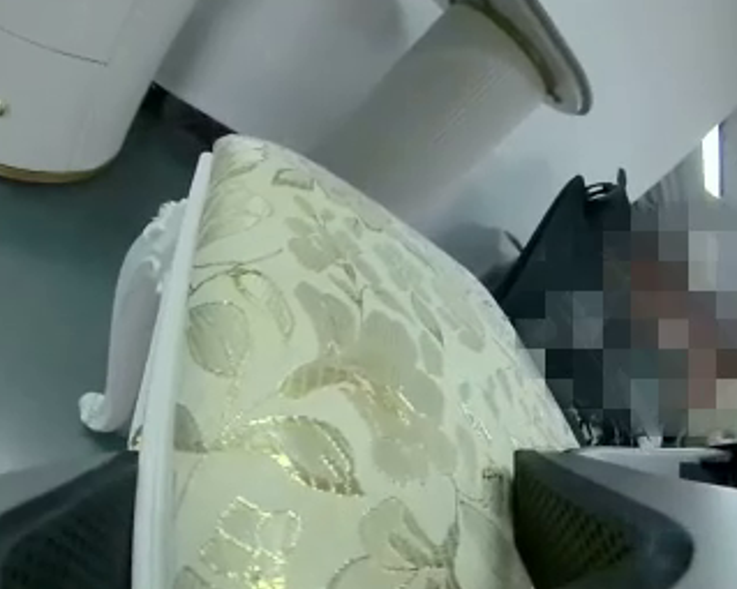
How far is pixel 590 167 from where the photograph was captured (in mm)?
1450

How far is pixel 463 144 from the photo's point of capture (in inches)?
25.68

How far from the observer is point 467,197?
141.1 centimetres

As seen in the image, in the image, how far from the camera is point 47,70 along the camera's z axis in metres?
0.318

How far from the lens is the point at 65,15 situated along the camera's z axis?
0.279m

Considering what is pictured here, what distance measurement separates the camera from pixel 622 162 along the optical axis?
148.0 cm

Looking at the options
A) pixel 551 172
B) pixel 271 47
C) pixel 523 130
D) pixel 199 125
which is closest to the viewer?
pixel 271 47

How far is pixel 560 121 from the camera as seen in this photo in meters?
1.239

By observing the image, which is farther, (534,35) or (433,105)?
(433,105)

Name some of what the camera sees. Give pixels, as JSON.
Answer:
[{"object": "stool", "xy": [313, 366]}]

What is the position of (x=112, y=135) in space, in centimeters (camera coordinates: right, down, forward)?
(-47.1, -29.7, 51.3)

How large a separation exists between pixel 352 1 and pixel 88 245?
861 mm

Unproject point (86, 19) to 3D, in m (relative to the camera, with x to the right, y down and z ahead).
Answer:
(-0.370, -0.370, 0.303)

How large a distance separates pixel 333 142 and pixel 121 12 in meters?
0.487

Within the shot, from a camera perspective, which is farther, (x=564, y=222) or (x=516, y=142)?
(x=516, y=142)

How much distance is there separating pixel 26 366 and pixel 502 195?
160.0 centimetres

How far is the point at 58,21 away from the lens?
0.280m

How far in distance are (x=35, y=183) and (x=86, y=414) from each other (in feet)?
1.425
